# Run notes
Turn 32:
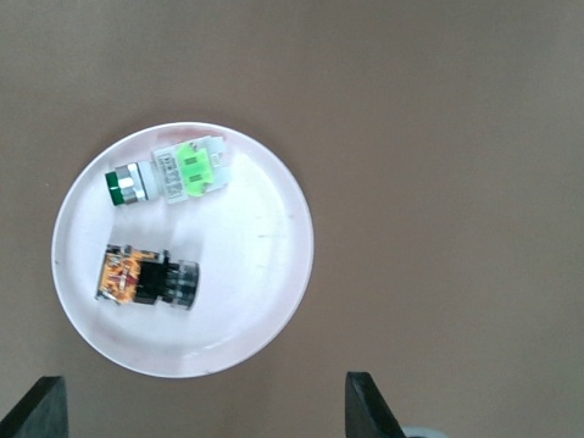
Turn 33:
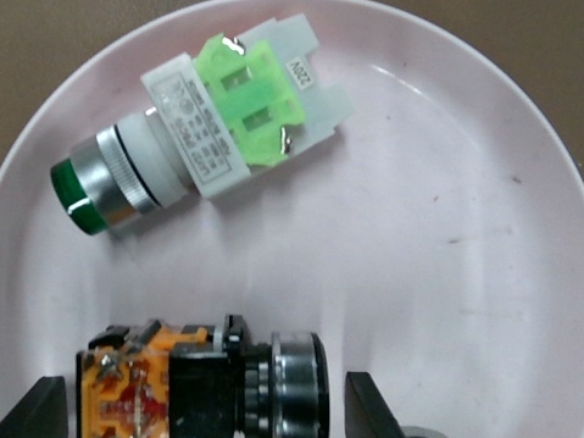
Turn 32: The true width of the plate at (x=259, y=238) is 0.186 m.
